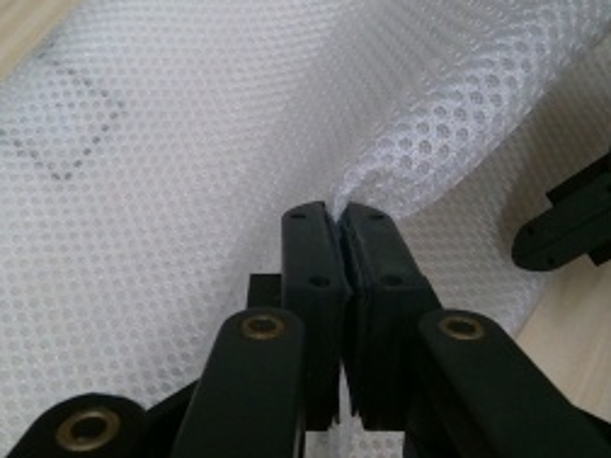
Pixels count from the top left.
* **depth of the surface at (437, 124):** 106 mm.
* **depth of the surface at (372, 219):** 101 mm.
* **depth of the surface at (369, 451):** 147 mm.
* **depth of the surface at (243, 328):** 74 mm.
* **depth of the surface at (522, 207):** 187 mm.
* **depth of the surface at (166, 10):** 200 mm.
